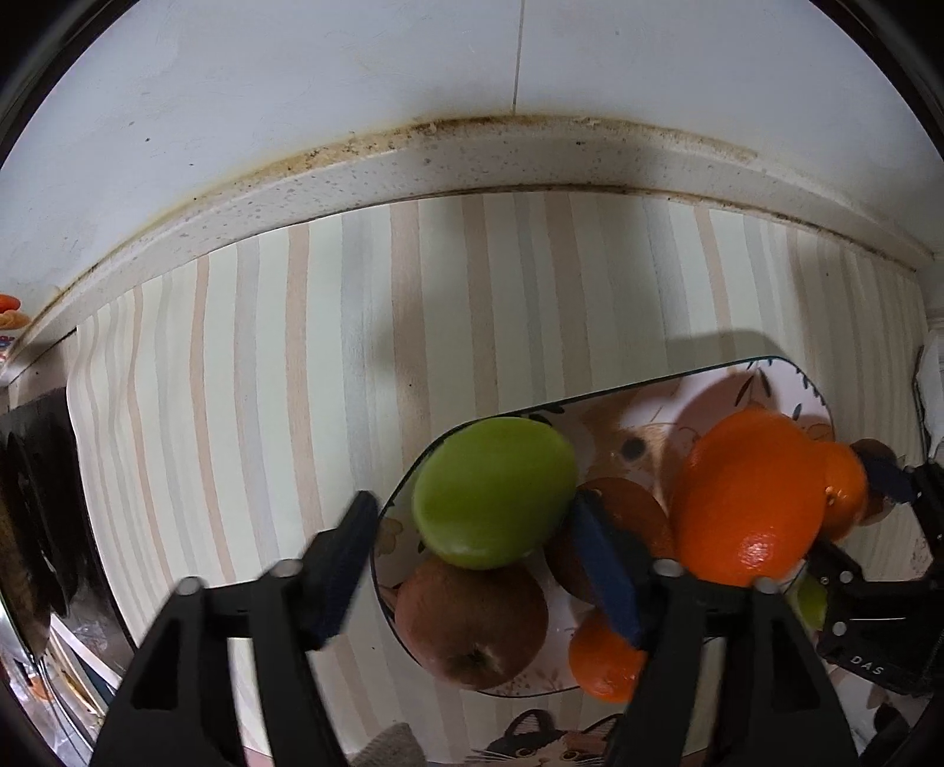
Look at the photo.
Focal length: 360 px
width of the green apple at [496, 488] in scene = 58 mm
measured depth of the brown fruit at [473, 627] = 108 mm
camera range to the green apple at [496, 488] = 109 mm
Distance (the green apple at [496, 488], the brown fruit at [473, 627]) = 52 mm
